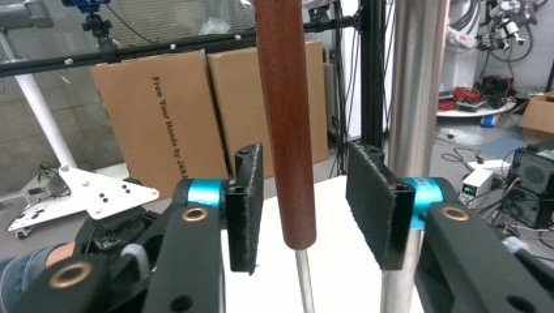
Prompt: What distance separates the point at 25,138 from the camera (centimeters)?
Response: 220 centimetres

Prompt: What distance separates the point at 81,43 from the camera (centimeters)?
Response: 218 centimetres

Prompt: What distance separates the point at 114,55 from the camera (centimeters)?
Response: 99 centimetres

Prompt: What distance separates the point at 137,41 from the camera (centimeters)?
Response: 229 centimetres

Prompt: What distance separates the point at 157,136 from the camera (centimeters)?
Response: 182 centimetres

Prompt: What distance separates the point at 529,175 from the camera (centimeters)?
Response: 130 centimetres

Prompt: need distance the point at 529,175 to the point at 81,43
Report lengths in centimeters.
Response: 297 centimetres

